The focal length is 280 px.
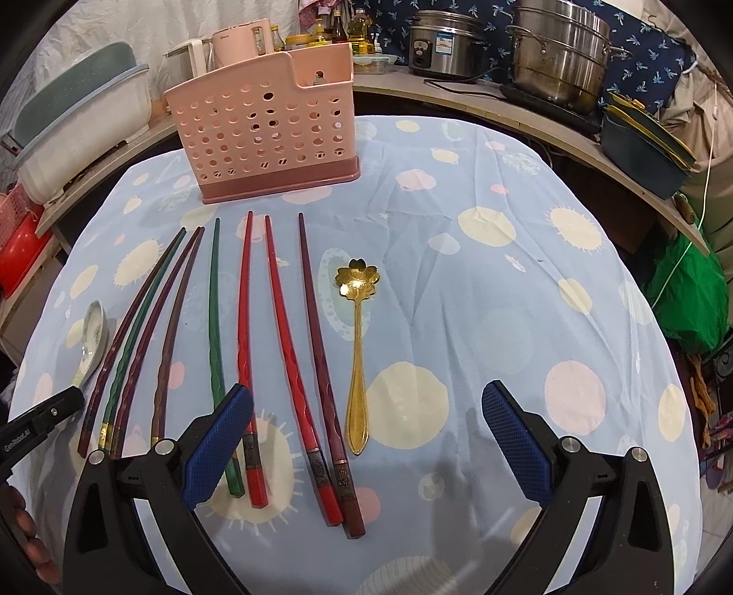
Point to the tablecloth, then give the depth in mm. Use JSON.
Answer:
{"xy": [481, 298], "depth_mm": 174}

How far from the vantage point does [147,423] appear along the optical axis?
0.128m

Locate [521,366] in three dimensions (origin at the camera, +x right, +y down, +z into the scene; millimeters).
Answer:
(89, 34, 147)

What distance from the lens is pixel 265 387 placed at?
14.7 centimetres

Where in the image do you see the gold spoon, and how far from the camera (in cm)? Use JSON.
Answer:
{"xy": [357, 357], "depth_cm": 15.7}

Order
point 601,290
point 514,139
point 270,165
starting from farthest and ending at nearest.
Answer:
point 514,139 → point 270,165 → point 601,290

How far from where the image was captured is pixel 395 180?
0.265 m

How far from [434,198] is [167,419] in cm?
27.2

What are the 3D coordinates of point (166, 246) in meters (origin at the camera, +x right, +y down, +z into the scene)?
(-0.203, -0.062, 0.228)

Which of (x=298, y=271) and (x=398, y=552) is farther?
(x=298, y=271)

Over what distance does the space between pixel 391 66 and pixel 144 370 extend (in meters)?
1.048

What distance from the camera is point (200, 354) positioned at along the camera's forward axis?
0.158 meters

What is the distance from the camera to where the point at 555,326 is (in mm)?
159

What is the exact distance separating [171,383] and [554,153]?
0.687 m

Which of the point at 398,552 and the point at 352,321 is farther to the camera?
the point at 352,321

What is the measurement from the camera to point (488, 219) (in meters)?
0.221

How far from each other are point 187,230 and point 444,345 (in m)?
0.261

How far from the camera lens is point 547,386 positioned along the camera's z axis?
0.452 feet

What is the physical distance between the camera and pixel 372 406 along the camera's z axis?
0.140 m
